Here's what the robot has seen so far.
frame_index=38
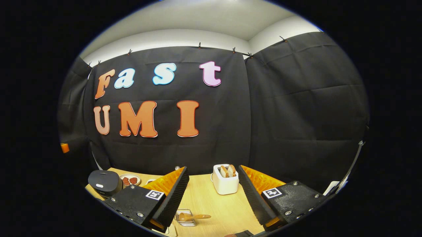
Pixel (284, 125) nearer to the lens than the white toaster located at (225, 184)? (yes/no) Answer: No
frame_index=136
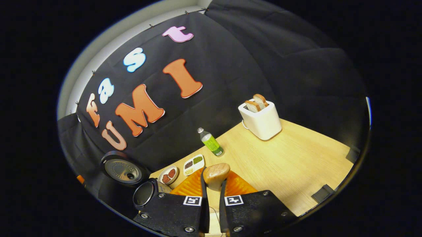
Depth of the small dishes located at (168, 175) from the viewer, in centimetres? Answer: 56.6
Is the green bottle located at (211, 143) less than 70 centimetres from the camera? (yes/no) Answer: Yes
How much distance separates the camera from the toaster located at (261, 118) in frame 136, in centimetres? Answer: 37.8
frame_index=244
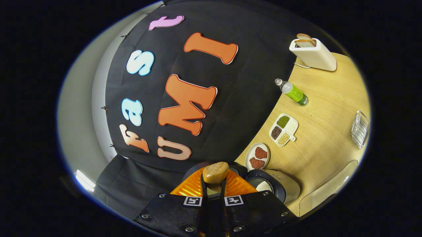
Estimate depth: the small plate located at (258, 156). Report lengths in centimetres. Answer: 53.0
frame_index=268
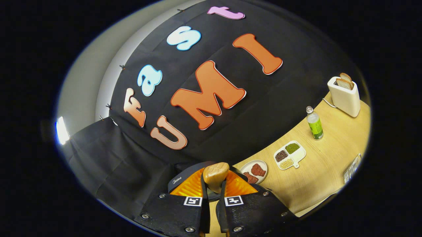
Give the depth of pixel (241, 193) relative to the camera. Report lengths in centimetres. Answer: 7.5
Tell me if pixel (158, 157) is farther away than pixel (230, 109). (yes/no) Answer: Yes
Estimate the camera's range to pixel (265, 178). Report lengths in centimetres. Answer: 39.9
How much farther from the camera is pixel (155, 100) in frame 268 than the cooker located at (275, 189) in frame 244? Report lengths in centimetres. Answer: 42.8
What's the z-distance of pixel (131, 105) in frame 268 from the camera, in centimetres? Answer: 67.3
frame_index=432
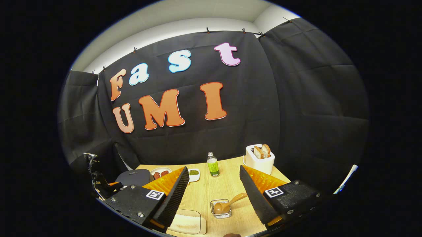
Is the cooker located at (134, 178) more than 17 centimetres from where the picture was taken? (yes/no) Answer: Yes
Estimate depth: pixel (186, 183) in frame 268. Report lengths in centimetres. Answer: 9.3
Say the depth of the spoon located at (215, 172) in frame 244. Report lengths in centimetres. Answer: 9.6
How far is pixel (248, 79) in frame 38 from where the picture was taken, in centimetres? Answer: 91.2
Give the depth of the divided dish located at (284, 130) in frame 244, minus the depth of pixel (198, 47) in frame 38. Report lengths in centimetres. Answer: -33.9
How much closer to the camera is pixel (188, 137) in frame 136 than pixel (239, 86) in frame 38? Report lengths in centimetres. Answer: 12.6
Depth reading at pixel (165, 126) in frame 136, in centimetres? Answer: 68.4
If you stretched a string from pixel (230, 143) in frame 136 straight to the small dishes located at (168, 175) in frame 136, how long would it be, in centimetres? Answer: 47.7
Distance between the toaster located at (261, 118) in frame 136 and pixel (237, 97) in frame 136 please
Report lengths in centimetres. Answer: 38.3
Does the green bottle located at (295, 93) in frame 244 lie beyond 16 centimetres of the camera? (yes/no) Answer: Yes
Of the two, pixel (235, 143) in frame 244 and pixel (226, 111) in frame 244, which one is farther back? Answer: pixel (235, 143) in frame 244
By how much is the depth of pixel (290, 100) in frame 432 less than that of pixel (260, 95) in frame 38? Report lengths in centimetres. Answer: 17.3
